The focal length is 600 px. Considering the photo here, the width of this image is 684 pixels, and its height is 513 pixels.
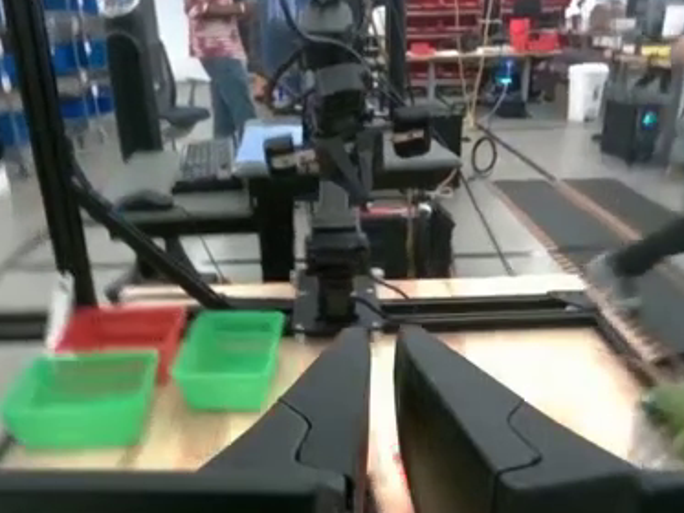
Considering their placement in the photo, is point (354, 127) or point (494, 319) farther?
point (494, 319)

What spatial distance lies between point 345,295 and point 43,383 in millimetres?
419

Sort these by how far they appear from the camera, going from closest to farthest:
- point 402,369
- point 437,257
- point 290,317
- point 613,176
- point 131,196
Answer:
point 402,369
point 290,317
point 131,196
point 437,257
point 613,176

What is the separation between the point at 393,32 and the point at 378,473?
1610 millimetres

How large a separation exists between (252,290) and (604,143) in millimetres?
5113

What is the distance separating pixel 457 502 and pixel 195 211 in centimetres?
135.3

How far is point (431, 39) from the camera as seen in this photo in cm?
505.0

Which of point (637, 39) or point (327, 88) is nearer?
point (327, 88)

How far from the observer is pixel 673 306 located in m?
3.06

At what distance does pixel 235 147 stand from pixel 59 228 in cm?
107.7

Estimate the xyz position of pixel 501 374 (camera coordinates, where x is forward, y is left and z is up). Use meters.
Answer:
(0.815, -0.218, -0.162)

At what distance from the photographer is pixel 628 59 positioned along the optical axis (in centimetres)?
494.8

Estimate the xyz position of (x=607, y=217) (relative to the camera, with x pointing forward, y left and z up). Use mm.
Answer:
(4030, -1798, 268)

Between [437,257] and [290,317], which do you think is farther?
[437,257]

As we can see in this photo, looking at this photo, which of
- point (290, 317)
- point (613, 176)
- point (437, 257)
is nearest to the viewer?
point (290, 317)

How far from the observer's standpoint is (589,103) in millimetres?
5183

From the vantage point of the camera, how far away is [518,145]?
548.2 cm

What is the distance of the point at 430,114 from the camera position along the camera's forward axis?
66.7 cm

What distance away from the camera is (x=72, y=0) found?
14.373 feet

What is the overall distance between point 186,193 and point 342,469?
151.5 centimetres

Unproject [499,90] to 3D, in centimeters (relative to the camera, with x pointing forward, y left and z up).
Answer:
(522.7, -138.9, 146.5)

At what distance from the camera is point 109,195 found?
1530 mm

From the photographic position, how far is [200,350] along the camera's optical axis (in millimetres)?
761
